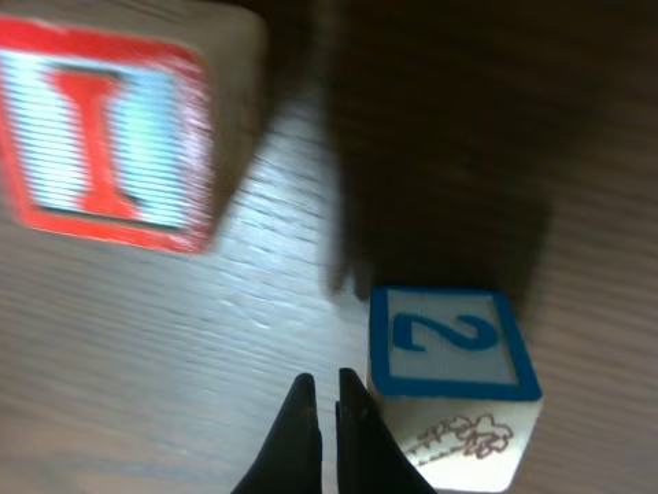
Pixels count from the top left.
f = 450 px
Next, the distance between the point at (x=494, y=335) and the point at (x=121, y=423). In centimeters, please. 12.2 cm.
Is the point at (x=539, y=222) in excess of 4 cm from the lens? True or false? True.
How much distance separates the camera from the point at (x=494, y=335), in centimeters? 9.1 cm.
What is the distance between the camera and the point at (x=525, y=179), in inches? 3.4 in.
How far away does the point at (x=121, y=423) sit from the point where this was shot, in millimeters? 145 mm.
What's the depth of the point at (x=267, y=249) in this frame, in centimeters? 10.0 cm.
